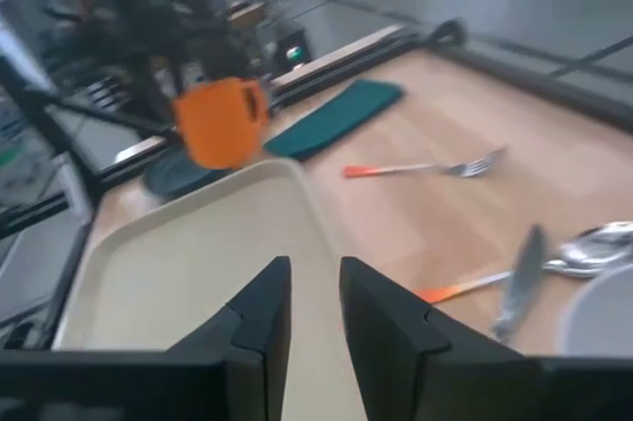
Which side of the spoon @ (608, 245) needs a block so the fork @ (467, 170) can't slide sideways into it, left or right, from the camera's view?
A) right
B) left
Answer: B
If the spoon @ (608, 245) and the fork @ (467, 170) were lined up directly in front of the lens without changing how far each is from it, which would be at least partly hidden, the spoon @ (608, 245) or the fork @ (467, 170)?
A) the spoon
B) the fork
Answer: B
Quick one, camera's view: which side of the fork @ (467, 170) is closer to the gripper, left or right?
A) left
B) right
Answer: A
If only the left half of the picture were blacked out, would the tray @ (174, 264) be mostly blacked out too?
A) yes
B) no
Answer: A
